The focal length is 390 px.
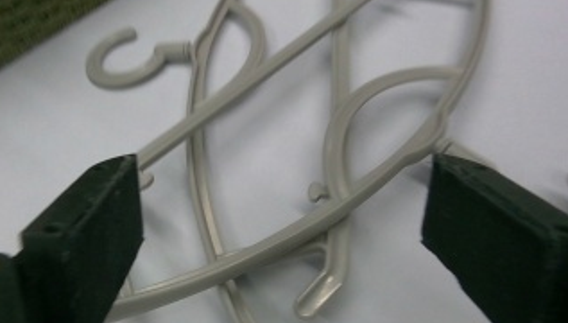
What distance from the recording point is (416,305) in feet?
0.568

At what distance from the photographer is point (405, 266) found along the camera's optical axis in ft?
0.601

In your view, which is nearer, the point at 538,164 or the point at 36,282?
the point at 36,282

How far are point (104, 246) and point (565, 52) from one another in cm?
29.7

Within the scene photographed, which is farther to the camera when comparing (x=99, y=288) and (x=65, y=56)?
(x=65, y=56)

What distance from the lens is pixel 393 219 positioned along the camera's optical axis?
19.7 centimetres

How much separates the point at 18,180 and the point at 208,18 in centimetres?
17.9

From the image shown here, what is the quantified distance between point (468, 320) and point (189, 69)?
21.7cm

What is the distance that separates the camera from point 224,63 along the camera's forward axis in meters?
0.270

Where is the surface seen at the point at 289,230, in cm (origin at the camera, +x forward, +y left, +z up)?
(17.9, -0.2, -3.1)

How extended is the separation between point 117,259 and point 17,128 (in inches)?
8.71

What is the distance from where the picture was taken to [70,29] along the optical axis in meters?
0.303

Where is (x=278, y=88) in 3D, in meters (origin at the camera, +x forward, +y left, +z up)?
(0.253, 0.004, 0.047)

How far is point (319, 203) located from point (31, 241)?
15.6 centimetres

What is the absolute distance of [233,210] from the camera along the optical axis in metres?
0.202

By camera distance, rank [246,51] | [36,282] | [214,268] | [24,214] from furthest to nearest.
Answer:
[246,51] > [24,214] > [214,268] > [36,282]

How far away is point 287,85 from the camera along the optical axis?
0.254 meters

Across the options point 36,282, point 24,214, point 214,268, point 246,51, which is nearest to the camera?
point 36,282

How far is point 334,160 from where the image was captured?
0.653ft

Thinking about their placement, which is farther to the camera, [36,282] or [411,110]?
[411,110]

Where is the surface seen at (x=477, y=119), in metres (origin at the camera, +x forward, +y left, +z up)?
(0.232, -0.110, 0.024)

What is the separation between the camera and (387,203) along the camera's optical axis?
20.2 cm

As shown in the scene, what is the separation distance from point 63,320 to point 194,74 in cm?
21.0
